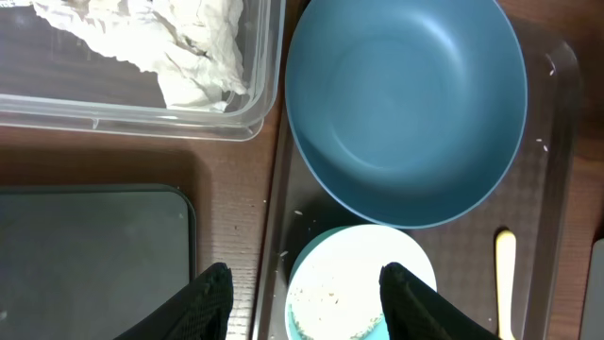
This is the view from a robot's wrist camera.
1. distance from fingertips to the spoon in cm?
29.5 centimetres
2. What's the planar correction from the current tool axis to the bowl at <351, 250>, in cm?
Right: 3.9 centimetres; down: 9.7 centimetres
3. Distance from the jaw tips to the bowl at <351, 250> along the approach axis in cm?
12.6 centimetres
